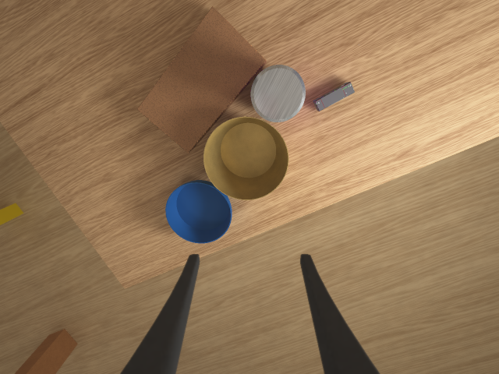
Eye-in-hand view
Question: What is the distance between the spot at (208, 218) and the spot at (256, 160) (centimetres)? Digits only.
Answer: 14.2

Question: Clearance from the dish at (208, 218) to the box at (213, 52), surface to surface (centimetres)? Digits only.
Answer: 4.9

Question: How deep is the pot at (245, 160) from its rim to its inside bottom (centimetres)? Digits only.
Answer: 6.9

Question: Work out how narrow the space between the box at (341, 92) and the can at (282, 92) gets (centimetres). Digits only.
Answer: 3.0

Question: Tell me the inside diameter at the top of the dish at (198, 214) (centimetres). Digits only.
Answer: 11.1

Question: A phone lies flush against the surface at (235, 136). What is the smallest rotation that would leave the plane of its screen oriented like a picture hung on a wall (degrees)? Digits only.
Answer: 90

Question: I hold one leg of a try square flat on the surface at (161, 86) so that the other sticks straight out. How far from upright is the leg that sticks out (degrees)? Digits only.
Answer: 0

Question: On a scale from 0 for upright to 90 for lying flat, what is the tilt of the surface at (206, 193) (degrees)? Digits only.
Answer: 90

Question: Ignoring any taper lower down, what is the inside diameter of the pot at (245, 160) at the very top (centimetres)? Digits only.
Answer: 12.4

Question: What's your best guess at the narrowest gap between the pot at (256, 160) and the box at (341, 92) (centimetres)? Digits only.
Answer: 7.5

